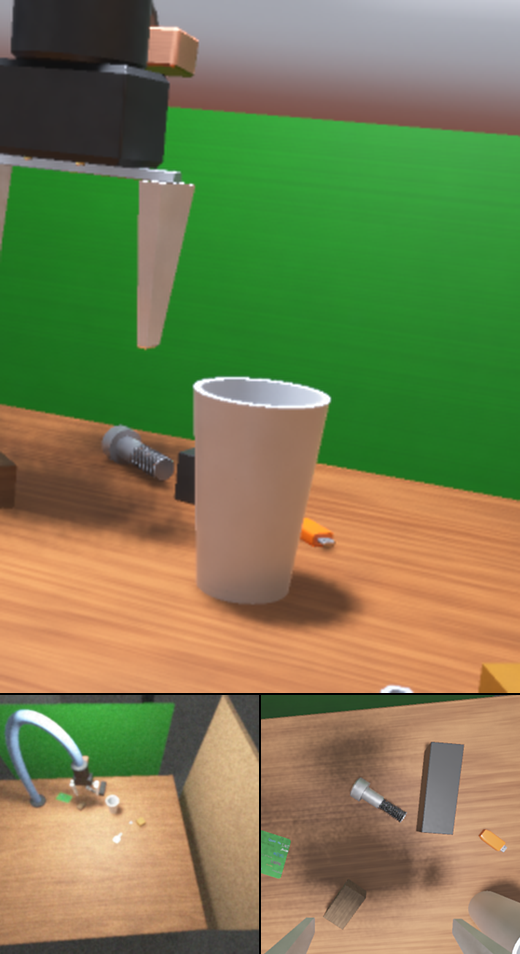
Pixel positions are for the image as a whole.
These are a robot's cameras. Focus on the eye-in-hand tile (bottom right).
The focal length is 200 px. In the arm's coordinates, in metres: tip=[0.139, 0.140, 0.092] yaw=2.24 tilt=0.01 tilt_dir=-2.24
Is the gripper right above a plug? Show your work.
Plug: at (492, 840)
Where the gripper would land: (379, 884)
Error right in the image ~ 0.138 m
Error up in the image ~ 0.060 m
Image right, in the arm's axes = (cos(yaw), sin(yaw)) = (cos(2.24), sin(2.24)) = (-0.620, 0.784)
Image up, in the arm's axes = (-sin(yaw), cos(yaw)) = (-0.784, -0.620)
Move = error right * image right + error up * image up = 0.138 * (-0.620, 0.784) + 0.060 * (-0.784, -0.620) = (-0.133, 0.071) m
Goal = tip + move = (0.139, 0.140) + (-0.133, 0.071) = (0.006, 0.211) m
Distance to move = sqrt((-0.133)**2 + 0.071**2) = 0.151 m
Lined up (within 0.02 m)? 0.151 >= 0.02, so no
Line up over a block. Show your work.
Block: at (345, 904)
Where the gripper would land: (379, 884)
Error right in the image ~ -0.041 m
Error up in the image ~ -0.017 m
Image right, in the arm's axes = (cos(yaw), sin(yaw)) = (cos(2.24), sin(2.24)) = (-0.620, 0.784)
Image up, in the arm's axes = (-sin(yaw), cos(yaw)) = (-0.784, -0.620)
Move = error right * image right + error up * image up = -0.041 * (-0.620, 0.784) + (-0.017) * (-0.784, -0.620) = (0.039, -0.022) m
Goal = tip + move = (0.139, 0.140) + (0.039, -0.022) = (0.178, 0.118) m
Distance to move = sqrt(0.039**2 + (-0.022)**2) = 0.045 m
Lined up before the move (within 0.02 m)? 0.045 >= 0.02, so no
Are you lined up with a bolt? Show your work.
Bolt: at (375, 799)
Where the gripper would land: (379, 884)
Error right in the image ~ -0.007 m
Error up in the image ~ 0.106 m
Image right, in the arm's axes = (cos(yaw), sin(yaw)) = (cos(2.24), sin(2.24)) = (-0.620, 0.784)
Image up, in the arm's axes = (-sin(yaw), cos(yaw)) = (-0.784, -0.620)
Move = error right * image right + error up * image up = -0.007 * (-0.620, 0.784) + 0.106 * (-0.784, -0.620) = (-0.079, -0.071) m
Goal = tip + move = (0.139, 0.140) + (-0.079, -0.071) = (0.060, 0.069) m
Distance to move = sqrt((-0.079)**2 + (-0.071)**2) = 0.106 m
Lined up (within 0.02 m)? 0.106 >= 0.02, so no
